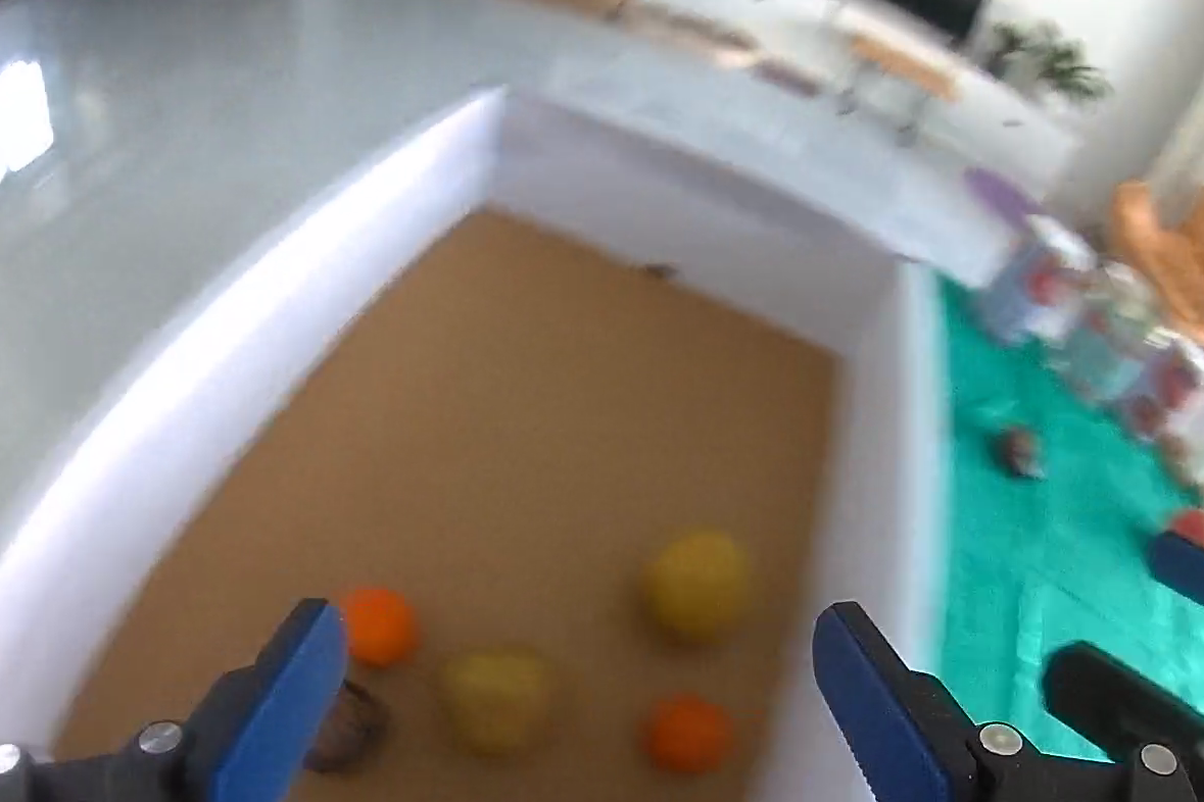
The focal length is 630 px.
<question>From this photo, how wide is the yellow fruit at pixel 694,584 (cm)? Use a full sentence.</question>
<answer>Width-wise, the yellow fruit at pixel 694,584 comes in at 5.0cm.</answer>
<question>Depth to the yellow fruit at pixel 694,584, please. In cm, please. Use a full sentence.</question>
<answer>The z-distance from the camera to the yellow fruit at pixel 694,584 is 26.5cm.</answer>
